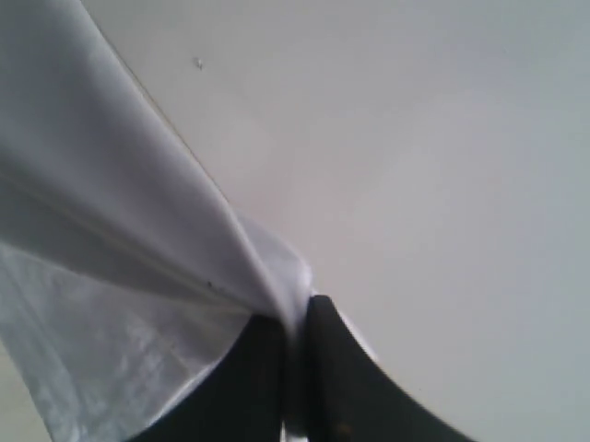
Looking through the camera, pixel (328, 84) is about 490 mm away.
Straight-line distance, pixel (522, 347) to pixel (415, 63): 299 mm.
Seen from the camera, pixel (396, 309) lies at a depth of 549 mm.
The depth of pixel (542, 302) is 430 mm.
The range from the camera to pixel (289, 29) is 495 mm.
